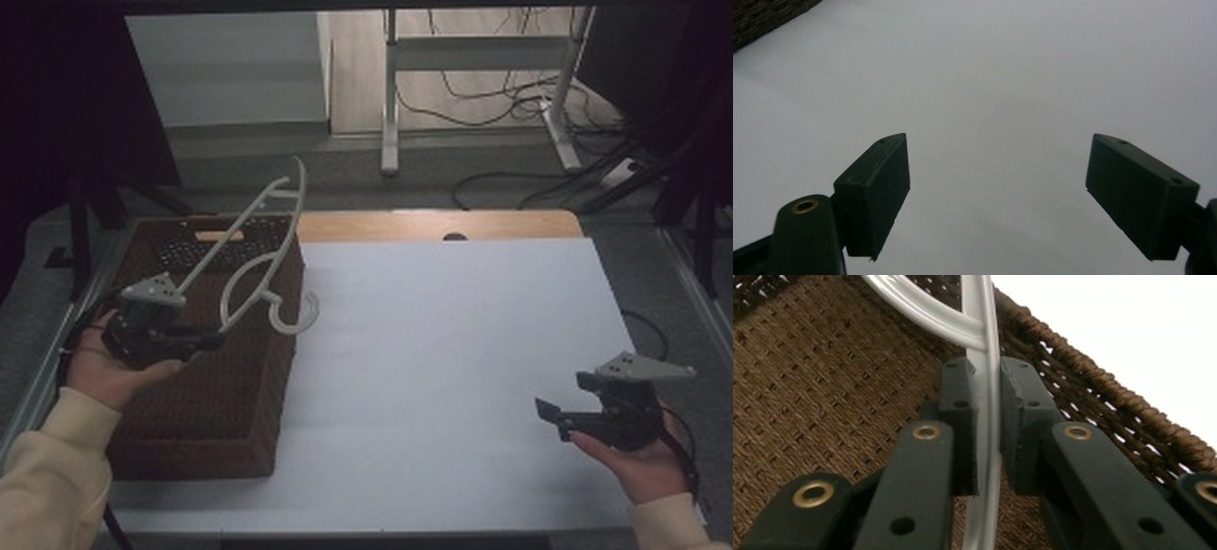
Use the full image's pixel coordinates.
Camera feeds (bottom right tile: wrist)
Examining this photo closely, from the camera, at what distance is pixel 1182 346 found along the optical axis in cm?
30.0

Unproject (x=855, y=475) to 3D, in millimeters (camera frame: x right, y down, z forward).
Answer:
(-88, 46, 234)

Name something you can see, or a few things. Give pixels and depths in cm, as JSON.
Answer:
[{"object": "basket", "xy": [802, 386], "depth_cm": 25.3}]

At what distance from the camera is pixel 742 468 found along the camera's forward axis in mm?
227

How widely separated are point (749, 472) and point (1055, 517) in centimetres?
23.6

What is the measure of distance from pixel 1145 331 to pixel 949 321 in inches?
10.29

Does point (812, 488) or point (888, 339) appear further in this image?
point (888, 339)

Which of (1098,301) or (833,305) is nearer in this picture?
(833,305)

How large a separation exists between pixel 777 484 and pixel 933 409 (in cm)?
19.1

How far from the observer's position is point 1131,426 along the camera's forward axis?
0.492ft

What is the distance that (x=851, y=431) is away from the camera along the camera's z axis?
0.802 ft

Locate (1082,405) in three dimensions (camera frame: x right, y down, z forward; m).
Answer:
(0.055, -0.003, 0.168)

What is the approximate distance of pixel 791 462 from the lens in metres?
0.232

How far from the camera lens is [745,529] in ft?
0.700

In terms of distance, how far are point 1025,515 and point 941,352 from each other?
0.465ft

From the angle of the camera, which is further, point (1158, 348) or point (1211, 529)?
point (1158, 348)

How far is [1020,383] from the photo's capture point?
9.9cm

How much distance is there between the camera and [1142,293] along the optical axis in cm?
32.0
